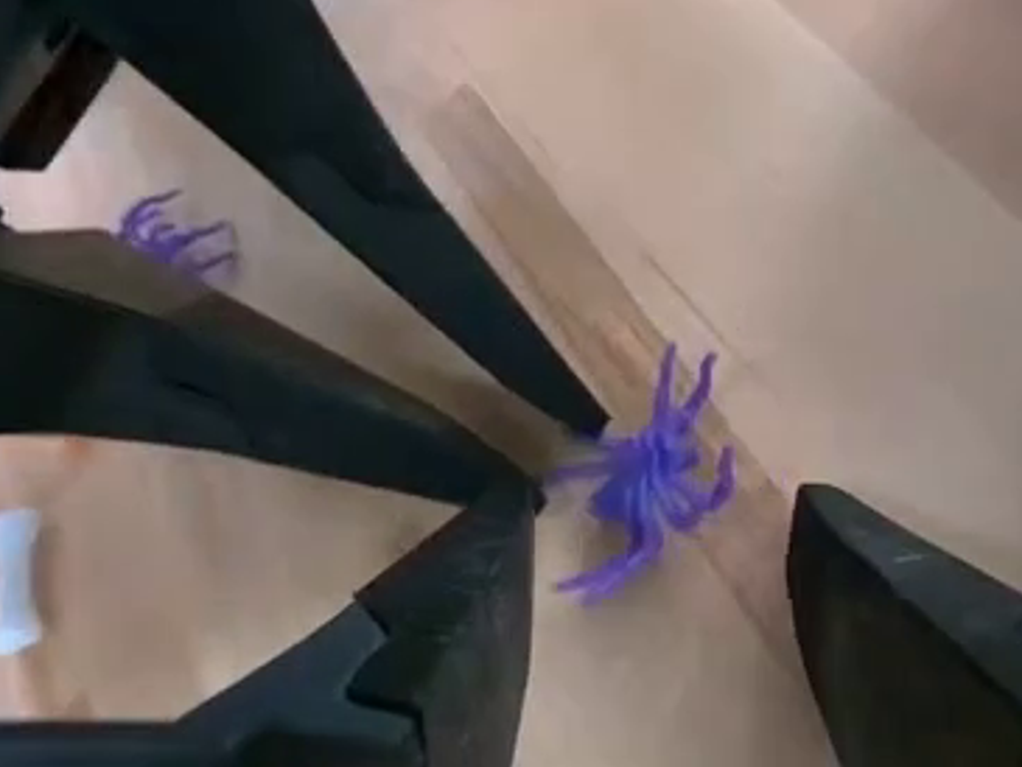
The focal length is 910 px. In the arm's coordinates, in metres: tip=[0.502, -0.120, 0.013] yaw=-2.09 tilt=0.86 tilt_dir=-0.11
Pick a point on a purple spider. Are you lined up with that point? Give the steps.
Purple spider: at (648, 499)
Going straight down, the gripper lands at: (700, 550)
Offset right in the picture: about -0.006 m
Offset up in the picture: about 0.007 m
Picture right, in the arm's axes = (cos(yaw), sin(yaw)) = (cos(-2.09), sin(-2.09)) = (-0.496, -0.868)
Picture up, in the arm's axes = (-sin(yaw), cos(yaw)) = (0.868, -0.496)
Move = offset right * picture right + offset up * picture up = -0.006 * (-0.496, -0.868) + 0.007 * (0.868, -0.496) = (0.009, 0.002) m
New position = tip + move = (0.502, -0.120) + (0.009, 0.002) = (0.511, -0.118) m
Length of the move = sqrt(0.009^2 + 0.002^2) = 0.009 m
Lined up (within 0.02 m)? 0.009 < 0.02, so yes
